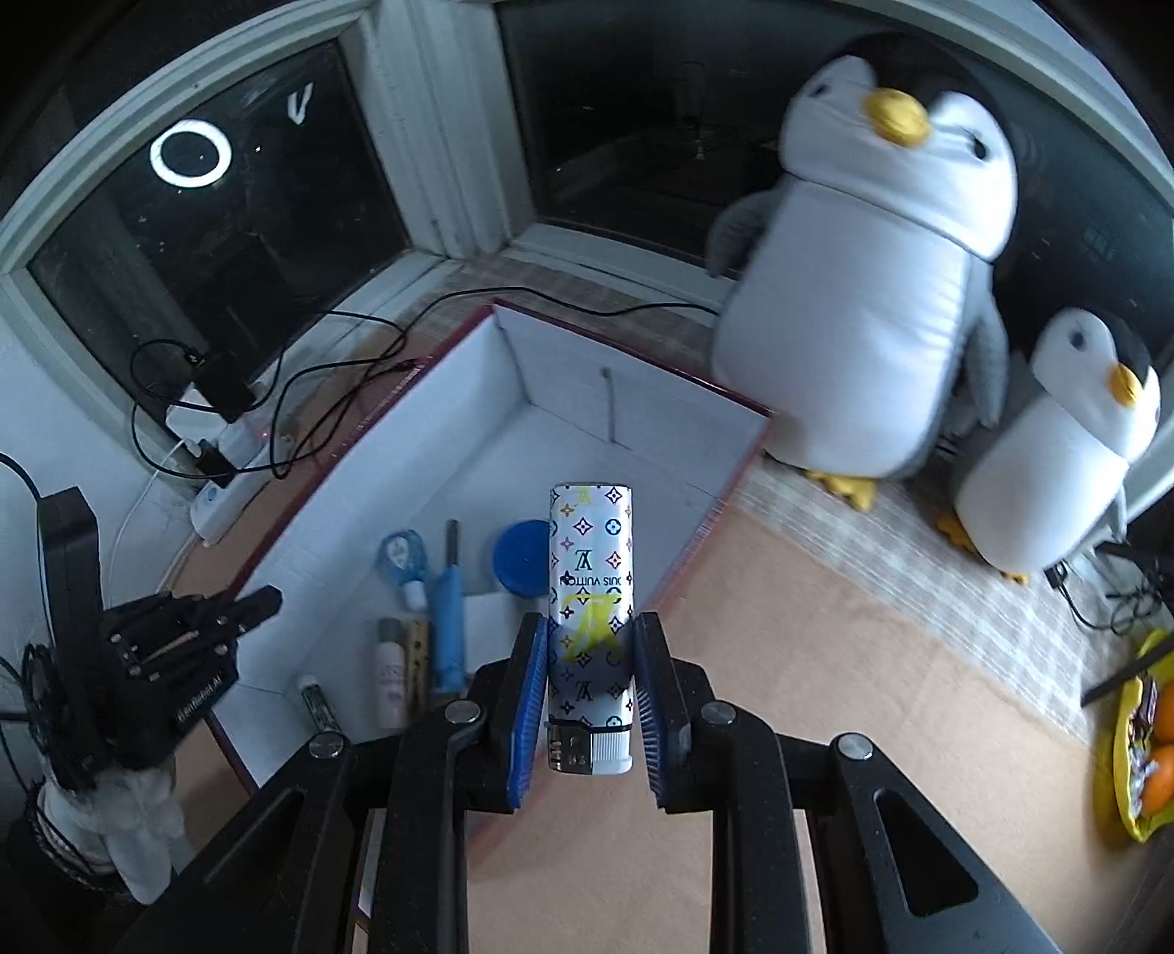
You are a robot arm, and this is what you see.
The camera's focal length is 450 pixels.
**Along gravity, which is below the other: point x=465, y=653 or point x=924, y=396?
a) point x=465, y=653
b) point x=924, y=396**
a

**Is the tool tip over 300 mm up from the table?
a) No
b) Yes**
a

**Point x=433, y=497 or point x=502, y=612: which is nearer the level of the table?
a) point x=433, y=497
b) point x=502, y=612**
a

